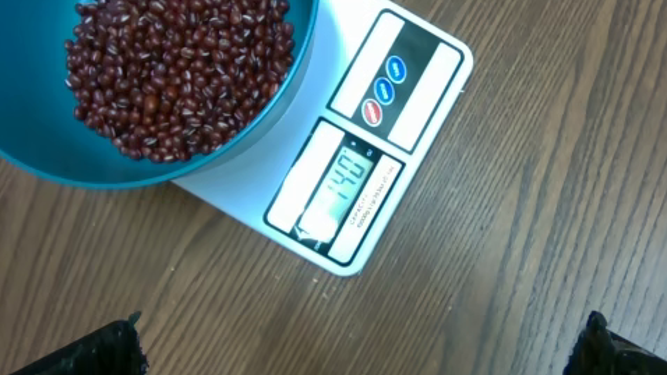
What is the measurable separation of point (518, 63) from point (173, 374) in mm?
275

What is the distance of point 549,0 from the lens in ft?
0.874

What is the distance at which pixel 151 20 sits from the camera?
0.765ft

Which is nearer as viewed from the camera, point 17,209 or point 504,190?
point 504,190

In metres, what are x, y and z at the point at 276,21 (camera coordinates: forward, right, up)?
(0.235, -0.029, 0.085)

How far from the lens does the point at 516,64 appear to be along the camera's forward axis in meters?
0.265

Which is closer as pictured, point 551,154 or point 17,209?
point 551,154

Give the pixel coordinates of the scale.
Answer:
(392,91)

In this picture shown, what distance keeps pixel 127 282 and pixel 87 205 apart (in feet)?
0.179

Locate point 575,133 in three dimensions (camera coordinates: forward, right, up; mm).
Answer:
(256, 142, 32)

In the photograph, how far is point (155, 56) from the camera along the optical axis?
23.1cm

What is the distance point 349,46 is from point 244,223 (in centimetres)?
11.7

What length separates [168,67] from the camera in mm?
230

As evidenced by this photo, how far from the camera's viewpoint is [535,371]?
24.5 centimetres

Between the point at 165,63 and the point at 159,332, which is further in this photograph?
the point at 159,332

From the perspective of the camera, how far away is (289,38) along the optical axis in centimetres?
23.3

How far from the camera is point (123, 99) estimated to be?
0.762 ft

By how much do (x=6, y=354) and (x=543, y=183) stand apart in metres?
0.336
